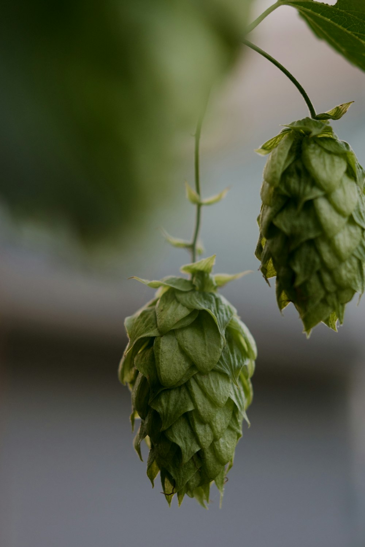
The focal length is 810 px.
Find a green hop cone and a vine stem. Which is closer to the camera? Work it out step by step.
Green hop cone: pixel (189, 380), depth ≈ 14.3 cm
Vine stem: pixel (197, 185), depth ≈ 16.3 cm
Depths: 14.3 < 16.3
Closer to the camera: green hop cone
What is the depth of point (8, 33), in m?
0.11
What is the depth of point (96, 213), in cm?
19.9
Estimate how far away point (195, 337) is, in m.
0.14
